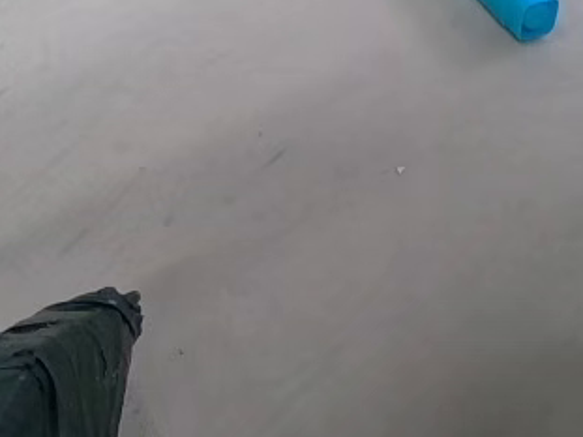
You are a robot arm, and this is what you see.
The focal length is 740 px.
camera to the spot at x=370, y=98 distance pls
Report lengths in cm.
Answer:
roughly 13.8 cm
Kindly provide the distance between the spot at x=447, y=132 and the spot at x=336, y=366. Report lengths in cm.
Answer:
roughly 5.0 cm
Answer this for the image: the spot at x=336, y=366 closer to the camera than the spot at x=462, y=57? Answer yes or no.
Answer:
yes
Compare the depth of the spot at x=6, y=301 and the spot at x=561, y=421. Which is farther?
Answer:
the spot at x=6, y=301
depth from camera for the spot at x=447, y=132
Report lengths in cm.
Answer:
roughly 13.0 cm
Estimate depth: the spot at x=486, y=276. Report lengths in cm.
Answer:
roughly 11.1 cm
